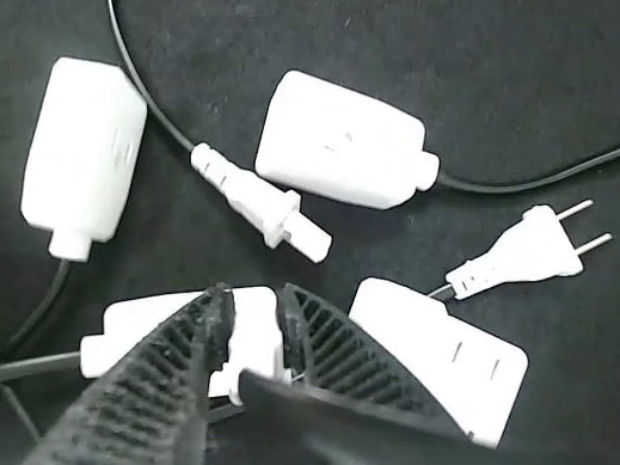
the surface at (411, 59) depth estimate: 194 mm
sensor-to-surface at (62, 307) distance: 169 mm
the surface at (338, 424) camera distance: 81 mm
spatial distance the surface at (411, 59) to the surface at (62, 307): 144 mm
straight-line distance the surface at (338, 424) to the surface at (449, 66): 151 mm
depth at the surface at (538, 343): 181 mm
